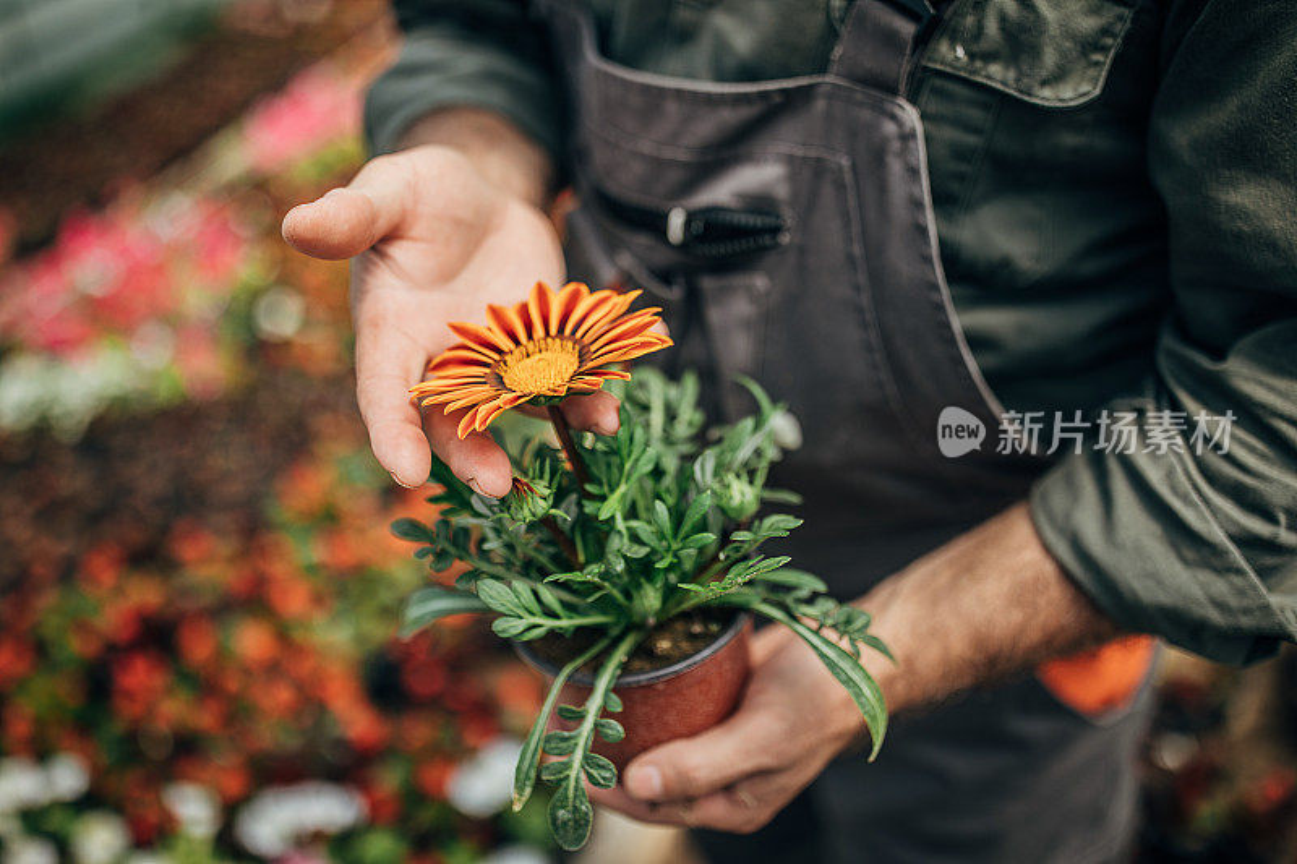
(1) What is the true length of the terracotta flower pot, not its size in pixels (cm)?
Solution: 10.1 centimeters.
(2) What does the potted plant measure across (cm)?
Solution: 21.7 centimeters.
(3) Depth reading at the terracotta flower pot (cm)?
Solution: 58.4 centimeters.
(4) The potted plant at pixel (616, 547) is how far from the terracotta flower pot at pixel (665, 692) (cm)?
Solution: 9.3 centimeters.
